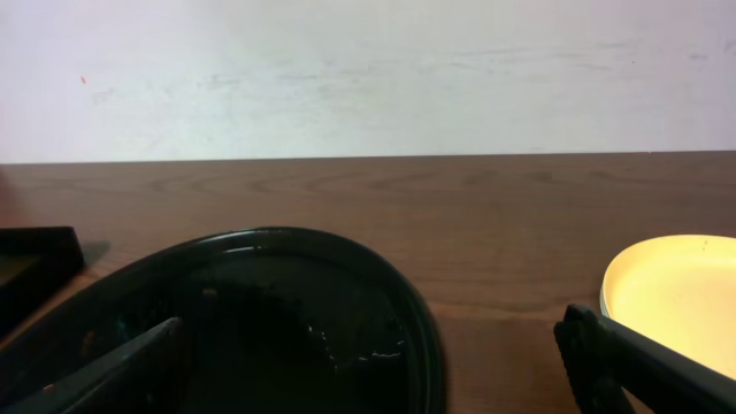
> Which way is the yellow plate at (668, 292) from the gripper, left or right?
Right
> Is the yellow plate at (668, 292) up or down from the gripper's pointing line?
Down
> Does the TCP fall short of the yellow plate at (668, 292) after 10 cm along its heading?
Yes
